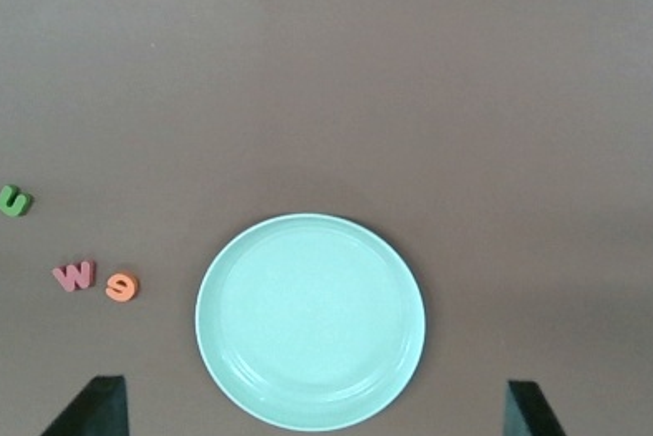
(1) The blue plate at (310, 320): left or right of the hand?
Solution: left
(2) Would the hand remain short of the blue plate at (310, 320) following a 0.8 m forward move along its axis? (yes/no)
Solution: No
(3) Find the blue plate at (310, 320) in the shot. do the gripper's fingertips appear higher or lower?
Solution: Lower
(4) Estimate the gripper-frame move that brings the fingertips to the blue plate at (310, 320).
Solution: 0.032 m left, then 0.128 m down, then 0.394 m forward
